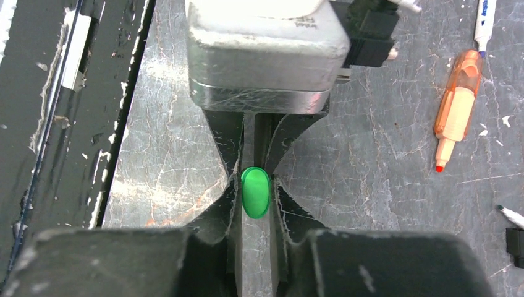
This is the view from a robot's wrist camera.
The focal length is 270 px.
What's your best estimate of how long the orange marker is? A ruler laid along the orange marker would read about 116 mm.
